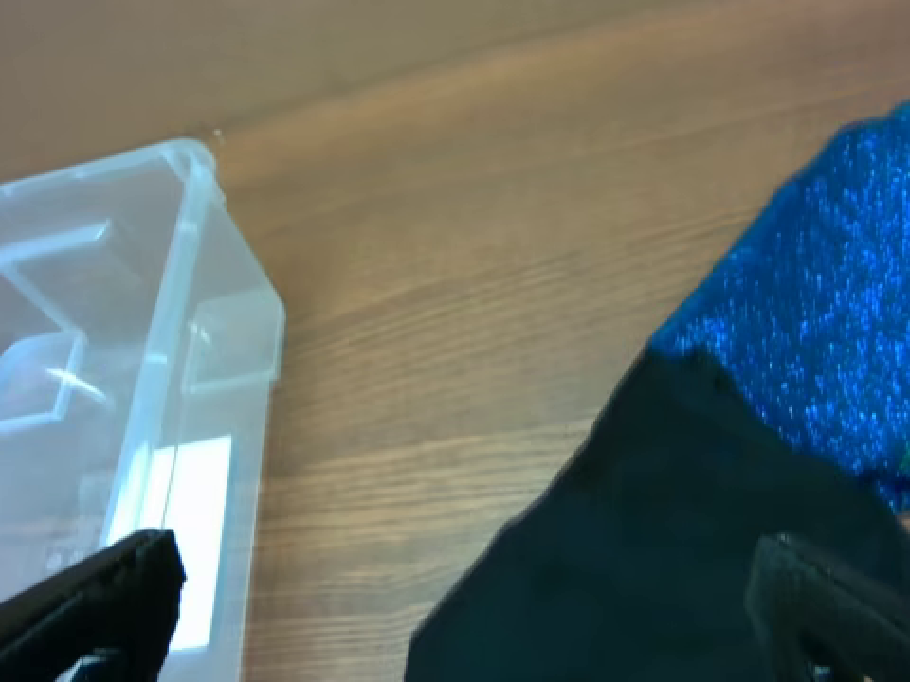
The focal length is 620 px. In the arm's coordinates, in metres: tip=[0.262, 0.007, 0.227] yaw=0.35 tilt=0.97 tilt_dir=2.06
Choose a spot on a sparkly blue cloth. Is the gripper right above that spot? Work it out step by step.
Sparkly blue cloth: at (880, 311)
Spot straight below the gripper: (562, 649)
Error right in the image ≈ 0.171 m
Error up in the image ≈ 0.148 m
Image right, in the arm's axes = (cos(yaw), sin(yaw)) = (cos(0.35), sin(0.35)) = (0.939, 0.343)
Image up, in the arm's axes = (-sin(yaw), cos(yaw)) = (-0.343, 0.939)
Move = error right × image right + error up × image up = 0.171 × (0.939, 0.343) + 0.148 × (-0.343, 0.939) = (0.110, 0.198) m
New position = tip + move = (0.262, 0.007) + (0.110, 0.198) = (0.372, 0.205) m
Distance to move = √(0.110² + 0.198²) = 0.227 m
Lined up (within 0.02 m)? 0.227 ≥ 0.02, so no
